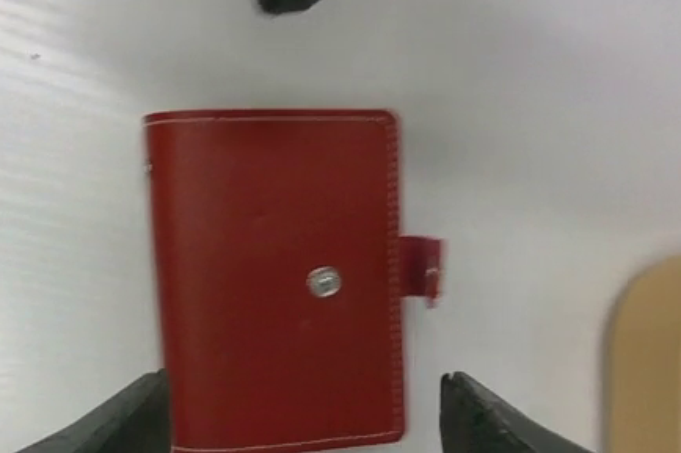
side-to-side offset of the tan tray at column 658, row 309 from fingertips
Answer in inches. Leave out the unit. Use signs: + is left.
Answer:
-5.1
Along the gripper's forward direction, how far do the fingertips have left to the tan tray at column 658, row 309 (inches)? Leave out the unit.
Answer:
2.9
